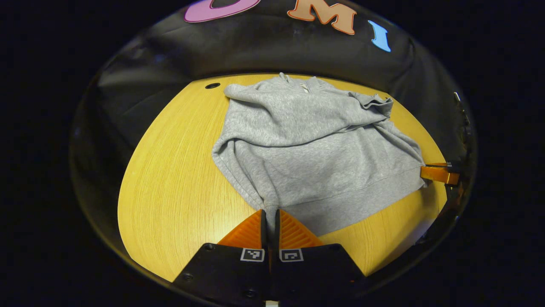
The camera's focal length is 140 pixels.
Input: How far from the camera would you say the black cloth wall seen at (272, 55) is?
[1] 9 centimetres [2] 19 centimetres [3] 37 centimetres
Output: 3
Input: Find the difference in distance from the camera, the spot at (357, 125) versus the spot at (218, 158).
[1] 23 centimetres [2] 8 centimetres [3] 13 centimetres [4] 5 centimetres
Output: 4
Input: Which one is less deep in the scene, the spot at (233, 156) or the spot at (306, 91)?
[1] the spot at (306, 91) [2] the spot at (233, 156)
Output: 2
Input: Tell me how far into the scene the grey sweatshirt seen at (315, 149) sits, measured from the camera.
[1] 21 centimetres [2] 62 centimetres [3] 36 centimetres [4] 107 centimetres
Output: 1
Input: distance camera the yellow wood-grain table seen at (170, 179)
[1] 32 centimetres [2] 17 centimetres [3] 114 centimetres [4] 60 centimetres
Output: 2
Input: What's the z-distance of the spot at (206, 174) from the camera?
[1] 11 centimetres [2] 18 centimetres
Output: 2
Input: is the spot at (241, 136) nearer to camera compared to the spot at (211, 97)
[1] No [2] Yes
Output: 2
